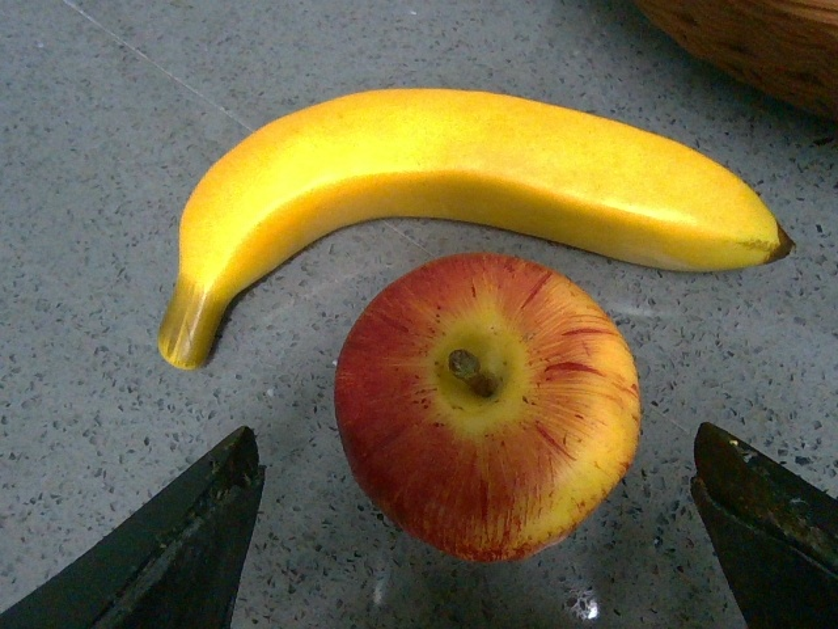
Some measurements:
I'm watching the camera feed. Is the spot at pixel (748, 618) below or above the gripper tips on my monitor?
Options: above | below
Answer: below
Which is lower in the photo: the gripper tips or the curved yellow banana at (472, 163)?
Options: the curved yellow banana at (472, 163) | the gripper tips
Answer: the gripper tips
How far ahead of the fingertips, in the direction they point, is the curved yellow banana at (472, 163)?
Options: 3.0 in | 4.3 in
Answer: 3.0 in
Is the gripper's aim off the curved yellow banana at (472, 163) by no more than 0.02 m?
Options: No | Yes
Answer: No
